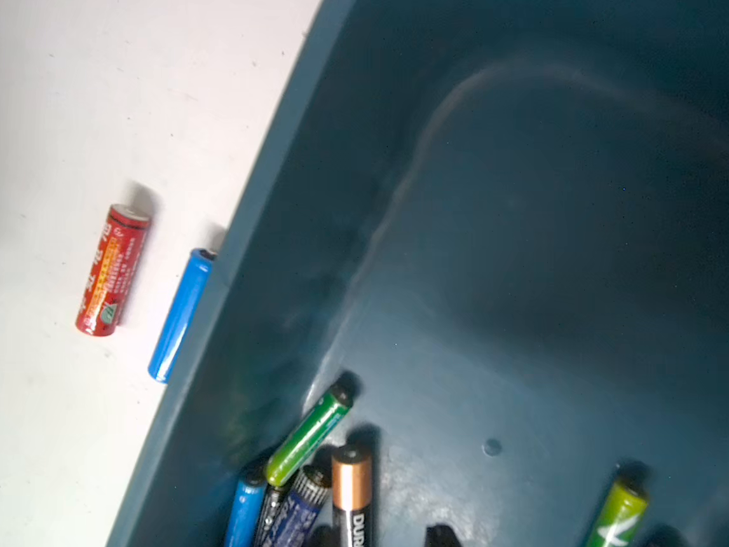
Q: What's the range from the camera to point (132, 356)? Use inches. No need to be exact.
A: 7
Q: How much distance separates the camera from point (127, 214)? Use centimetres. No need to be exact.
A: 16
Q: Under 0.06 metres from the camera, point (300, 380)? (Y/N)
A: N
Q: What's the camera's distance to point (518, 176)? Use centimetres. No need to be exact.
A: 13
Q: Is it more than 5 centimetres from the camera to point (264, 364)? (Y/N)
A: Y
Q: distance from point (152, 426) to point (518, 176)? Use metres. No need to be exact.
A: 0.12
